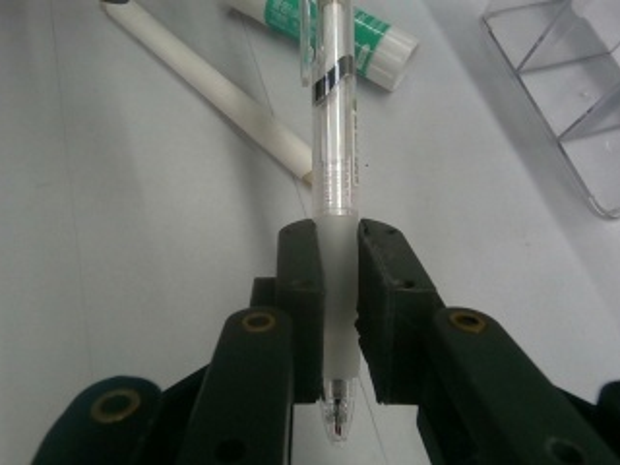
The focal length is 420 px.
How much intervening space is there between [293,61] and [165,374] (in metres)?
0.15

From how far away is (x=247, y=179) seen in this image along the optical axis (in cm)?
18.1

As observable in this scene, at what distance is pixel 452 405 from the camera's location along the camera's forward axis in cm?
6.3

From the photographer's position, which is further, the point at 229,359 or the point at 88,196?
the point at 88,196

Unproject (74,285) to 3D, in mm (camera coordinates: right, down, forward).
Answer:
(-90, 20, 159)

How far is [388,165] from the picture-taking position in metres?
0.19

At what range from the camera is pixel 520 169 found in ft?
0.64

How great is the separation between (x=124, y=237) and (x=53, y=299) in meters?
0.03

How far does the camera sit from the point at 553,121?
0.663 feet

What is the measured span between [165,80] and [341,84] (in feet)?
0.44

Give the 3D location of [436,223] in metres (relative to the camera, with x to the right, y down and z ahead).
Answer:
(0.054, -0.004, 0.180)

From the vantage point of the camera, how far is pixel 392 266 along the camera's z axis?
0.263 ft

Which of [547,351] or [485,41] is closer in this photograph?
[547,351]

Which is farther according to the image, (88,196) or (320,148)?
(88,196)

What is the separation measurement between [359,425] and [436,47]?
0.18m

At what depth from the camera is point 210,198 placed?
0.18 metres

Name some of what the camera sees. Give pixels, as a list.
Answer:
- clear retractable pen (336, 146)

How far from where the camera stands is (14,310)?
0.503 ft
